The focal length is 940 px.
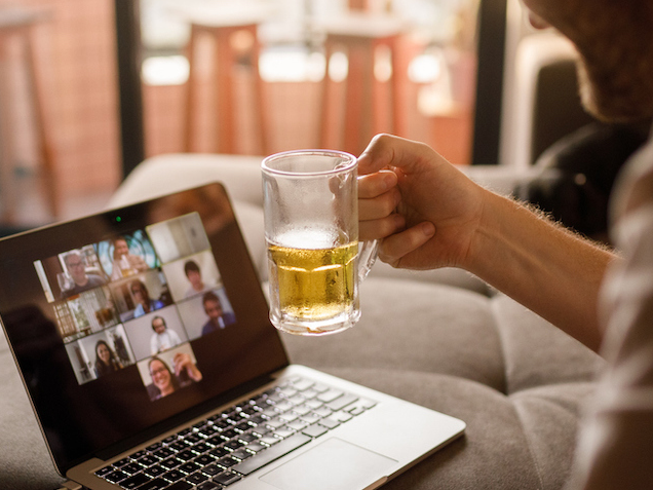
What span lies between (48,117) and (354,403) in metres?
2.91

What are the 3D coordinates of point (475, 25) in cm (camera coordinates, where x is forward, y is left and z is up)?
(343, -53, 78)

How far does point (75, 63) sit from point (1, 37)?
0.30m

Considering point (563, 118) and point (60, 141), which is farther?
point (60, 141)

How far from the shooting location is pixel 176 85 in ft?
12.6

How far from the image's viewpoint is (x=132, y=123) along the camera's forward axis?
3.53 meters

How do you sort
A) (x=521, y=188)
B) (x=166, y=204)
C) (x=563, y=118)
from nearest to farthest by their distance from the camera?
(x=166, y=204) → (x=521, y=188) → (x=563, y=118)

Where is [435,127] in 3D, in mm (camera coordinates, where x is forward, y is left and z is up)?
(3906, -447, 478)

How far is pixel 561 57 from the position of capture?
261 cm

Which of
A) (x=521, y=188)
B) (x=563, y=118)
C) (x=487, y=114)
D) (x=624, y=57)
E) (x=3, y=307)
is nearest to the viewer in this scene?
(x=624, y=57)

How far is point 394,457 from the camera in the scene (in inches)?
42.2

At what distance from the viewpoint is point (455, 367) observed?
1.42 metres

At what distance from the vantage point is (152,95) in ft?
12.5

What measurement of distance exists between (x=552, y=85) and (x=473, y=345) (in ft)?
4.24

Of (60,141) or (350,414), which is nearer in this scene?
(350,414)

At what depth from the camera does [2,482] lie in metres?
1.07

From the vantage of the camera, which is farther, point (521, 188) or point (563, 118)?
point (563, 118)

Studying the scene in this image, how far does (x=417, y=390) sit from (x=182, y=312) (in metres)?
0.34

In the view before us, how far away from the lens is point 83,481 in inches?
38.4

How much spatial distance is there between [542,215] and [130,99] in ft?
8.22

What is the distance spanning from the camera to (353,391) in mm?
1206

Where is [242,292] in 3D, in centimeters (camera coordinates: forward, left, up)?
(125, 11, -6)

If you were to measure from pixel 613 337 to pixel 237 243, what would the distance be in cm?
80
